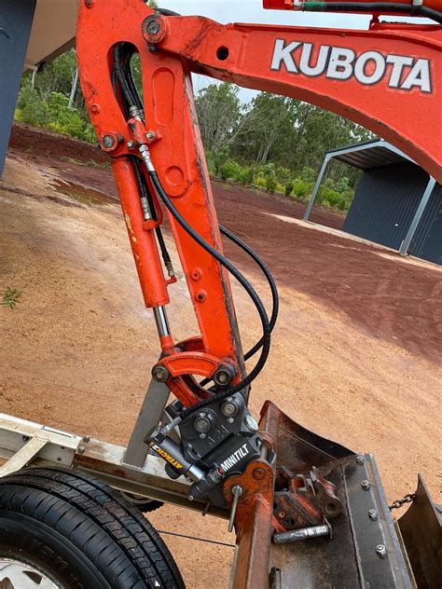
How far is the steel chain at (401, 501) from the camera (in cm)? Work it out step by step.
Edge pixels: (388, 508), (415, 495)
Actual size ≈ 15.1 cm
Size in the image = √((415 - 388)² + (508 - 495)²) = 30 px
Focal length ≈ 540 px
Depth = focal length × actual size / size in the image = 540 × 15.1 / 30 = 271.8 cm
